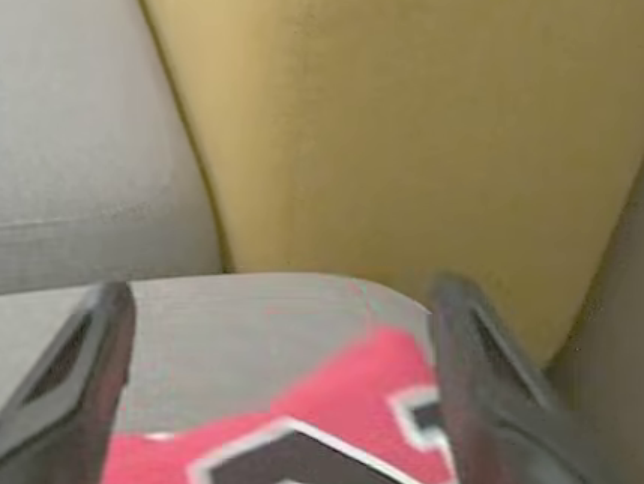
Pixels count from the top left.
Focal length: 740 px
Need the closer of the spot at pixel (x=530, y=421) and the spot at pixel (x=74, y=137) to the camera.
The spot at pixel (x=530, y=421).
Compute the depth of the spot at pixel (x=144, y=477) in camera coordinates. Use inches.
About 9.2 in.
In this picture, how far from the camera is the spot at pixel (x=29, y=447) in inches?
About 3.0 in.
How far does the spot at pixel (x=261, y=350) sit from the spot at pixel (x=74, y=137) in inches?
About 10.6 in.
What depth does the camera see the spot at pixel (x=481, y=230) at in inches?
About 20.7 in.
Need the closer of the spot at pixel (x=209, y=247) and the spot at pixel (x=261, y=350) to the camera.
The spot at pixel (x=261, y=350).
